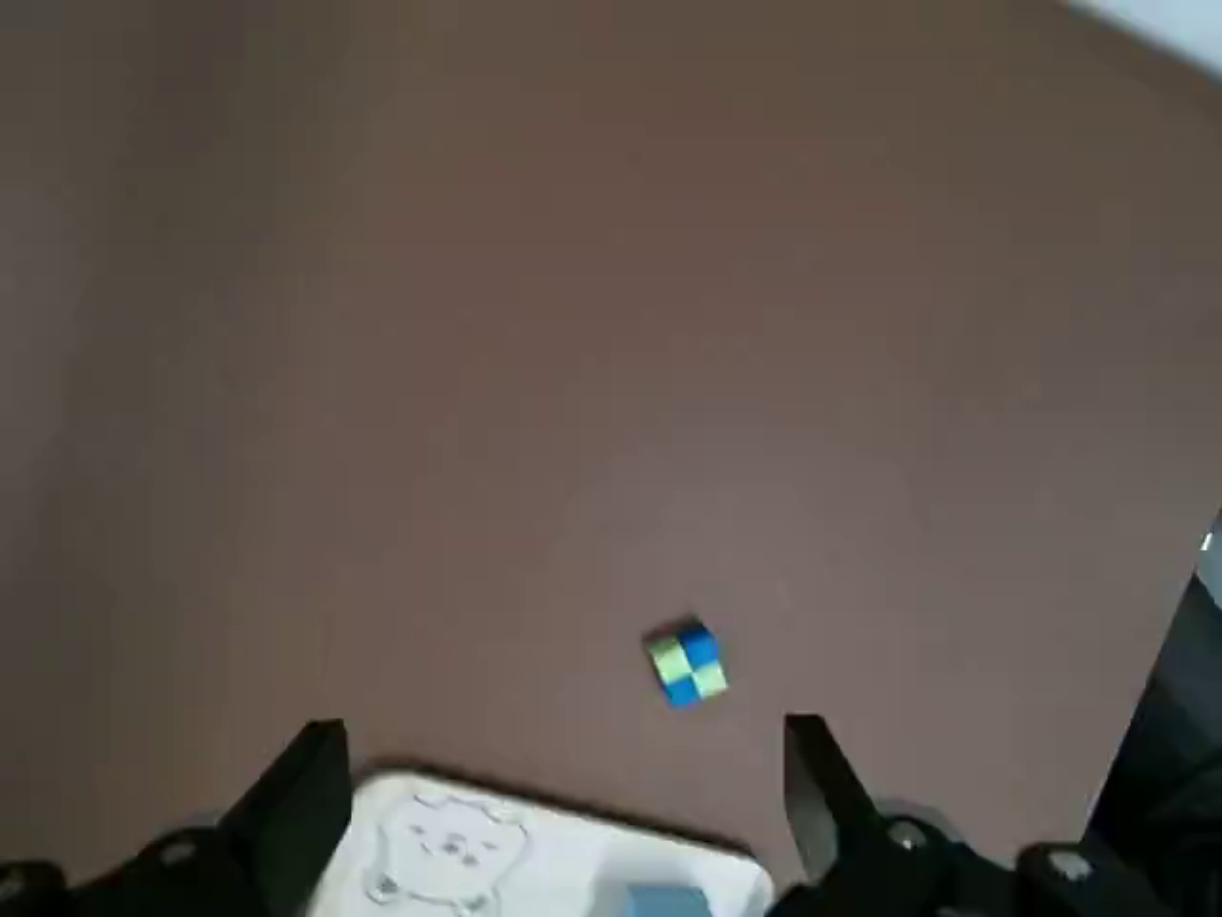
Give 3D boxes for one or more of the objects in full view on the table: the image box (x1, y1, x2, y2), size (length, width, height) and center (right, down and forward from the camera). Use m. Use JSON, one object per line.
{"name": "blue and yellow checkered cube", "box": [647, 623, 727, 707], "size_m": [0.046, 0.043, 0.018], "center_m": [0.051, 0.137, 0.493]}

